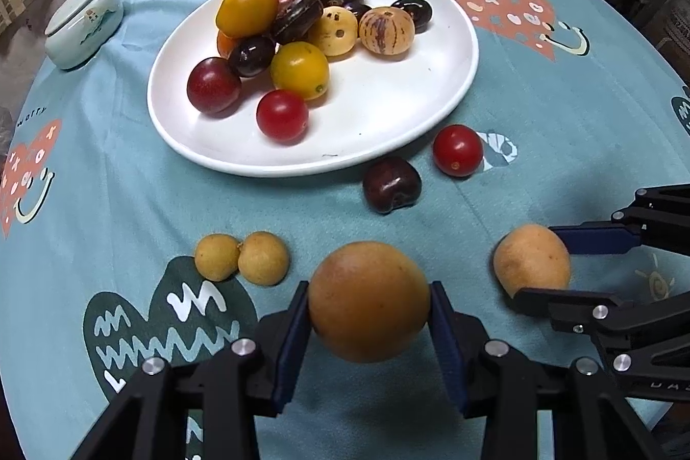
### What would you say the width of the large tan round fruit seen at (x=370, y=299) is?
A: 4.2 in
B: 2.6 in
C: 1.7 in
C

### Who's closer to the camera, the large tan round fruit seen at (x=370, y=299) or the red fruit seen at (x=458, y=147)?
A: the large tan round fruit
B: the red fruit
A

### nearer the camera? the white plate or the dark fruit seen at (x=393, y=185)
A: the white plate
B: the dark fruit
B

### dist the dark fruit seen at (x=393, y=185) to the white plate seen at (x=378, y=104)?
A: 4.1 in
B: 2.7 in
B

